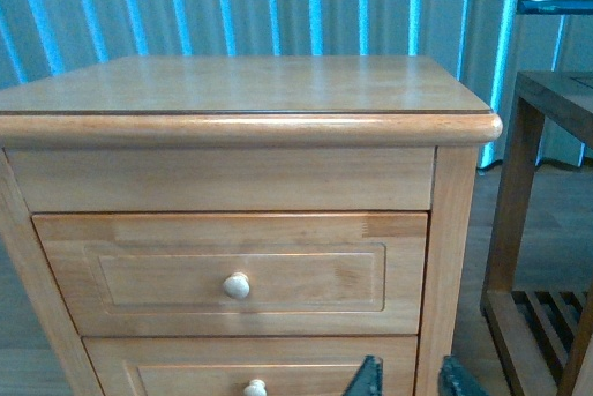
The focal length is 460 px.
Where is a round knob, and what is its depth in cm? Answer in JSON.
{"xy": [235, 286], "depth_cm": 44.5}
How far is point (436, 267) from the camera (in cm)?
46.3
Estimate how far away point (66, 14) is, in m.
1.389
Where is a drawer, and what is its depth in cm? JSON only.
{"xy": [338, 274], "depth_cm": 46.2}
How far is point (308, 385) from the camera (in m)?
0.546
